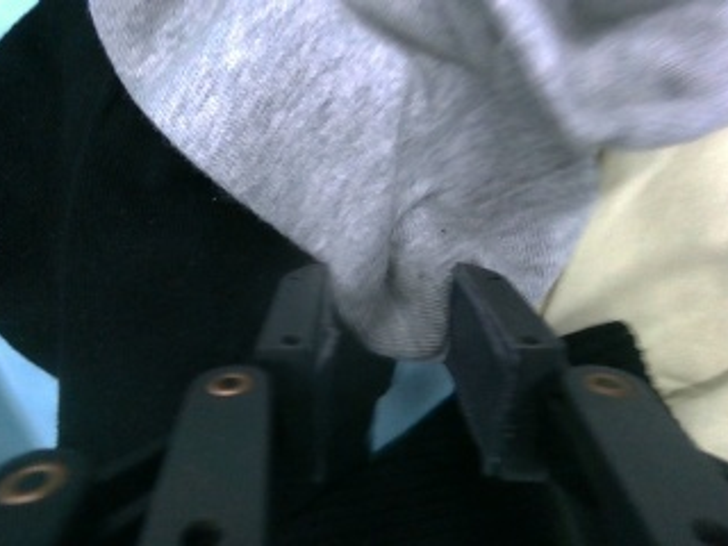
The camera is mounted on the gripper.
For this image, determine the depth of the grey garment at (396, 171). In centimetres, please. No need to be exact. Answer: 10
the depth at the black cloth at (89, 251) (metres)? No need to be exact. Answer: 0.11
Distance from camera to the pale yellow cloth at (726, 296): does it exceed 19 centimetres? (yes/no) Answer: no
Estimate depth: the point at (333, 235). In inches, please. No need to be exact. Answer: 4
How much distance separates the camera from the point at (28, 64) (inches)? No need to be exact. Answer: 4
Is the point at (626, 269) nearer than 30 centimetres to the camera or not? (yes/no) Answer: yes
